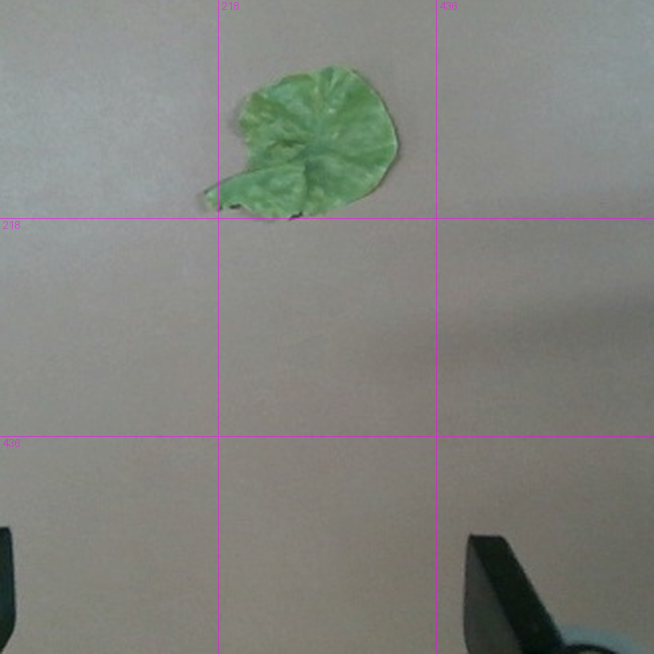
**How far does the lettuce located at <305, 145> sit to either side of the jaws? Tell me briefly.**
22 millimetres to the right, more or less.

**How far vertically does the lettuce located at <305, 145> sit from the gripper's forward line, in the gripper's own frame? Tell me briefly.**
127 millimetres up.

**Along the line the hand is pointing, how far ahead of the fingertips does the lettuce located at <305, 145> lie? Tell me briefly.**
418 millimetres ahead.

